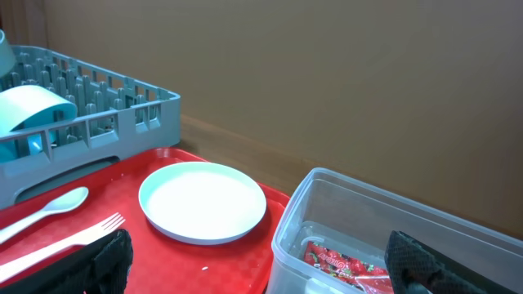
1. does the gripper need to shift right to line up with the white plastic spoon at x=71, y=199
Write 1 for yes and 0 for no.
0
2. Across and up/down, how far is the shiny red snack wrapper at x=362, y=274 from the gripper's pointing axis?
right by 12.4 cm, then down by 20.3 cm
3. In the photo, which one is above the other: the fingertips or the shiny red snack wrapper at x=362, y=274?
the fingertips
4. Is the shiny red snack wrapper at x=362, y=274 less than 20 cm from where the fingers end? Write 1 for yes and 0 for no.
0
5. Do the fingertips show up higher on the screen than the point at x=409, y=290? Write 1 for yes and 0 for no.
1
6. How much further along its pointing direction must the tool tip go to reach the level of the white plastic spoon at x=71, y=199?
20.8 cm
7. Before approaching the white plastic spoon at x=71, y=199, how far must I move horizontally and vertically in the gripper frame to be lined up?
left by 24.5 cm, then down by 13.4 cm
